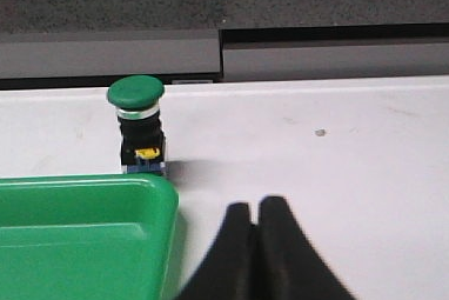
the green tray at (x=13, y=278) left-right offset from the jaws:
left by 0.147 meters
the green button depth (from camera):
0.387 meters
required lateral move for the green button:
left
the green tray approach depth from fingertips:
0.188 meters
